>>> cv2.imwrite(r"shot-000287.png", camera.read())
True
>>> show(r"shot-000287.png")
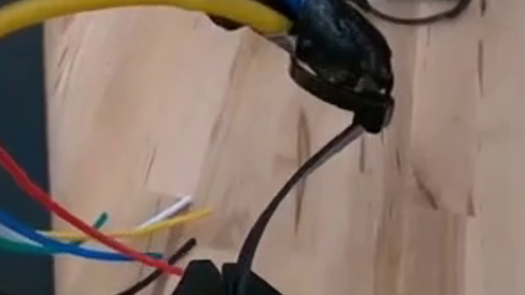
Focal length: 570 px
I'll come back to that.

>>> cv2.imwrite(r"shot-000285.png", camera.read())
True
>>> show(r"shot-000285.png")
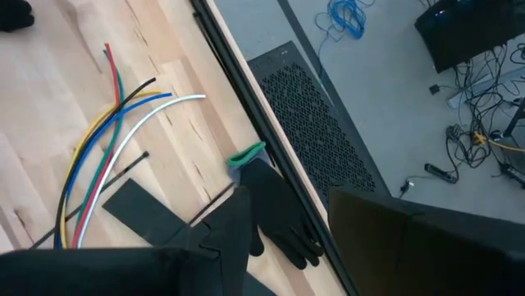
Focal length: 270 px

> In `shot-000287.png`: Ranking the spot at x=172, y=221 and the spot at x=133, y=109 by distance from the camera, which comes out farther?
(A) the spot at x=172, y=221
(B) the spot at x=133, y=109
B
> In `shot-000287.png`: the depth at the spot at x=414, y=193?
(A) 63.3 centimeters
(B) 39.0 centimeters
B
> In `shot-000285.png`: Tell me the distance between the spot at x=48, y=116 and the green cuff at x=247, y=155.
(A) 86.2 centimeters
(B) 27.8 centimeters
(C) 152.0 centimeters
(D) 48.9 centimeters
B
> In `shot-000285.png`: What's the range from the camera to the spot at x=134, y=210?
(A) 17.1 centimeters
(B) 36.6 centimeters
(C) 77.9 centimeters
B
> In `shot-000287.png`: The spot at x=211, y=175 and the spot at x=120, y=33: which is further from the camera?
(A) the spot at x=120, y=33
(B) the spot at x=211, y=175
A
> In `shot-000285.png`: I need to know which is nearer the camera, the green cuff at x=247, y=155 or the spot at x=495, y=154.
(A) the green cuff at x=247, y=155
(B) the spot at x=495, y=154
A
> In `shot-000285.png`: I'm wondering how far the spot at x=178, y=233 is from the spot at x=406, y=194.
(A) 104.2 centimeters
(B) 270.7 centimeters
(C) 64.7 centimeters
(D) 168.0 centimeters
D
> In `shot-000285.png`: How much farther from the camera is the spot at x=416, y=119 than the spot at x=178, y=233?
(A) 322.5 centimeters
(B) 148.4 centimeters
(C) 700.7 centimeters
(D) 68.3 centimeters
B
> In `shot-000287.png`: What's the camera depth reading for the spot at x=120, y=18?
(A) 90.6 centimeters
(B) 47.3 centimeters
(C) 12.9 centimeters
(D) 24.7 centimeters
B
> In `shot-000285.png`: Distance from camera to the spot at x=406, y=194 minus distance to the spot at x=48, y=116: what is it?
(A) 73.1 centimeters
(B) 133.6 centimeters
B
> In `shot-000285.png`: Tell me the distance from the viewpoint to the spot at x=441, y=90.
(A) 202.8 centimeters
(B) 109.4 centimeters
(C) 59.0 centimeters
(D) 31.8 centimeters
A
